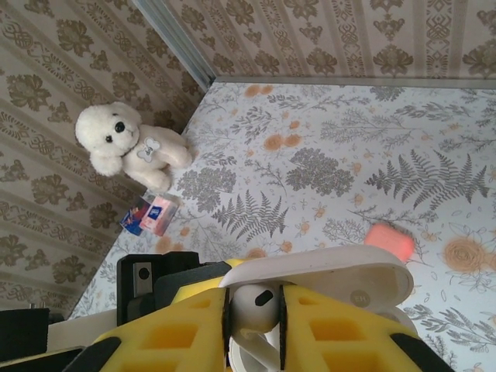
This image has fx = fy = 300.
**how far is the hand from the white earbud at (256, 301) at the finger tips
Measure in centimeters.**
0.8 cm

